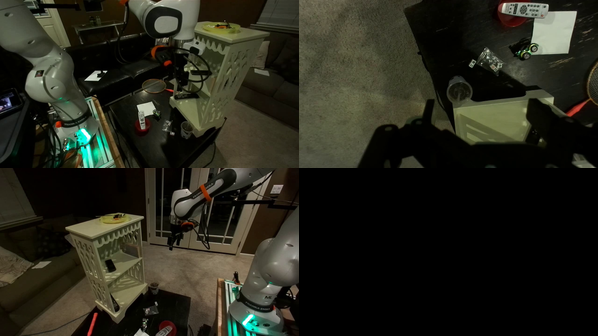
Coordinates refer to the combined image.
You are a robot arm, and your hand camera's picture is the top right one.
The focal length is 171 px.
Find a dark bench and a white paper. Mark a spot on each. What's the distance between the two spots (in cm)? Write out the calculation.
Dark bench: pixel (448, 35), depth ≈ 68.5 cm
White paper: pixel (554, 32), depth ≈ 69.9 cm
Offset in the image plane ≈ 43.1 cm
Depth offset = 69.9 − 68.5 = 1.4 cm
Total distance = √(offset in the image plane² + depth offset²) = √(43.1² + 1.4²) = 43.1 cm
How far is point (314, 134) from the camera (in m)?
1.325
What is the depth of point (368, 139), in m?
1.362
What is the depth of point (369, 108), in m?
1.260
